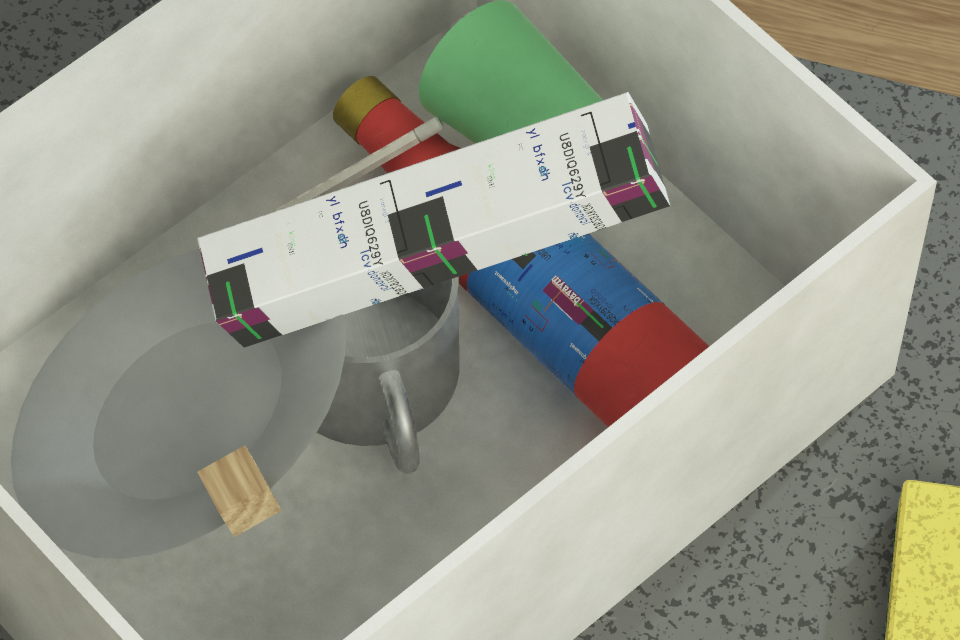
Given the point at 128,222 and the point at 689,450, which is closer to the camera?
the point at 689,450

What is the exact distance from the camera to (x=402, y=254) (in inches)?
55.77

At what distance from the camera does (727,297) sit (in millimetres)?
1584

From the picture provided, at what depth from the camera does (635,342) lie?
1.503 meters

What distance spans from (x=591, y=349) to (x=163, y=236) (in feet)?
0.766

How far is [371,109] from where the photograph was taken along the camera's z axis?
1587 mm

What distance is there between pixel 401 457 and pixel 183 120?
19.7cm

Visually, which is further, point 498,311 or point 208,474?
point 498,311

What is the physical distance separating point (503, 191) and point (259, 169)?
241 mm

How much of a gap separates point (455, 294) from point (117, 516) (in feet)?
0.606

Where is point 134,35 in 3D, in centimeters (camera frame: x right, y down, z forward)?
(-15.4, -12.7, 146.1)

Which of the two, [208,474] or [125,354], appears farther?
[125,354]

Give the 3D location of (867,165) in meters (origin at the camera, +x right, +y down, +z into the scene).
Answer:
(0.172, -0.068, 1.447)

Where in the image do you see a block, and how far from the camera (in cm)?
[239,491], 138.7 cm

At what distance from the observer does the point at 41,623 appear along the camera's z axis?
4.666 feet

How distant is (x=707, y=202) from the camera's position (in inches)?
62.95

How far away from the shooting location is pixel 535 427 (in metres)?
1.548

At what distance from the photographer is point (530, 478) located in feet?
5.034
